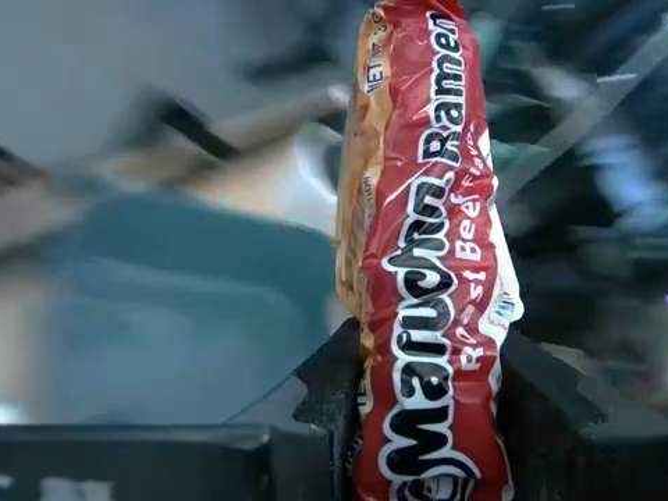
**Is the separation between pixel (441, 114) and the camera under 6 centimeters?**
no

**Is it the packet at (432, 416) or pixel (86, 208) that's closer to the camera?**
The packet at (432, 416) is nearer.

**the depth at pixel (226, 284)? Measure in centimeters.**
Pixel (226, 284) sits about 37.8 centimeters away.

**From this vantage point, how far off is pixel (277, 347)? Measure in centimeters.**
Estimated at 38.0 centimeters.

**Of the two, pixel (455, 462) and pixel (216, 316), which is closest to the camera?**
That would be pixel (455, 462).

